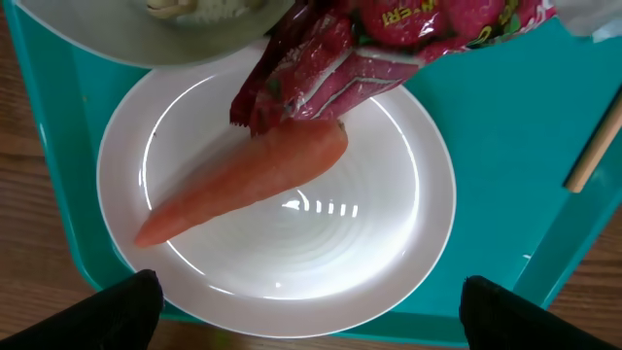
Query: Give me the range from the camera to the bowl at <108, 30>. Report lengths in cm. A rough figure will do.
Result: 11 centimetres.
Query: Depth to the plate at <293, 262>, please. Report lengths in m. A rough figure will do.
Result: 0.21 metres.
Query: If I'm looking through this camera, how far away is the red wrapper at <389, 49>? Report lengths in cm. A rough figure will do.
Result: 10 centimetres.
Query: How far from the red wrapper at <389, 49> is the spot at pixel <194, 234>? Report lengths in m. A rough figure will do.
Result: 0.16 metres.
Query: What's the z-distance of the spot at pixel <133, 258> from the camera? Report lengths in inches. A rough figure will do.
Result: 7 inches.
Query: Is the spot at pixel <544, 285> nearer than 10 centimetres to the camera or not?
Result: No.
